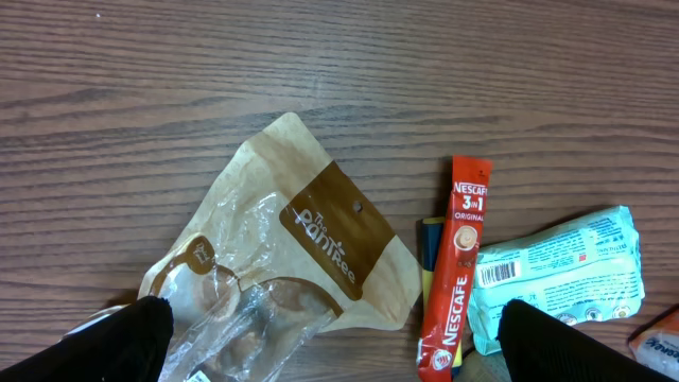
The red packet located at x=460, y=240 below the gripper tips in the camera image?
No.
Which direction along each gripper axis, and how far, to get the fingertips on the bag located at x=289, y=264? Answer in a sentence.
Move the gripper 1.1 inches to the left, 2.2 inches down and 3.8 inches forward.
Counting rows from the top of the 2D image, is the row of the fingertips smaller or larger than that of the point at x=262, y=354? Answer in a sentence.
The row number is smaller for the fingertips.
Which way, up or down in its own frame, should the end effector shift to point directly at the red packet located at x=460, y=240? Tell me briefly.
The gripper should go down.
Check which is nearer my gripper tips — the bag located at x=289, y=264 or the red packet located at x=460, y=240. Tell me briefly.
The bag is closer.
